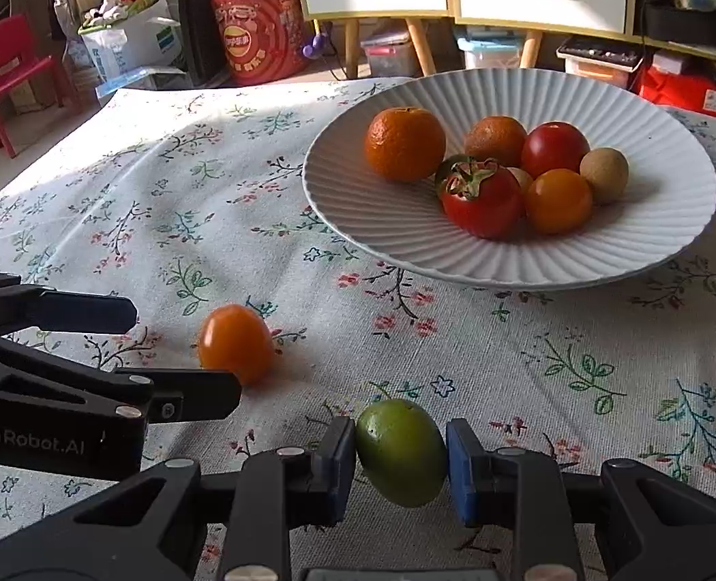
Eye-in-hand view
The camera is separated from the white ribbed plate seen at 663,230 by 7in.
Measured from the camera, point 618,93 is 11in away.
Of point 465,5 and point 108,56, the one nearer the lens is point 465,5.
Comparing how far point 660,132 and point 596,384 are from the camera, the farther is point 660,132.
